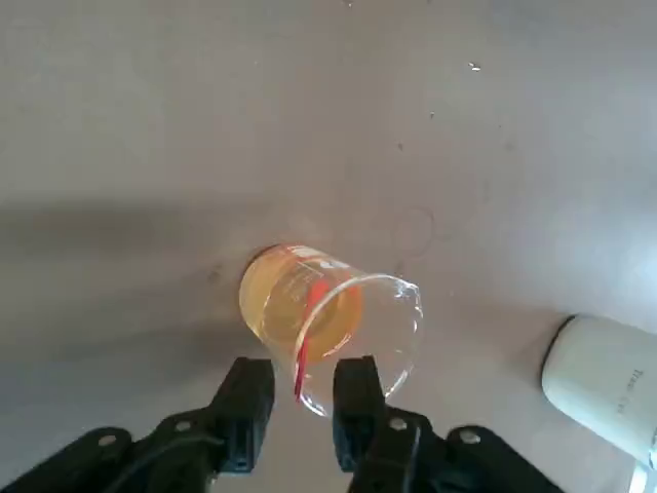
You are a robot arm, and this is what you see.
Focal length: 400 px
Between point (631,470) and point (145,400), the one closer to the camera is point (145,400).
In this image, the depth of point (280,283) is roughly 22.0 centimeters.
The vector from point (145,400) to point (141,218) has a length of 11.5 centimeters.
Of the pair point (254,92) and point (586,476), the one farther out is point (586,476).
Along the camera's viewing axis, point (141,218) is 22.2 centimeters out.
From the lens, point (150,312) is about 23.6 centimeters away.
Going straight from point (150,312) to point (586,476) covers 71.8 centimeters.
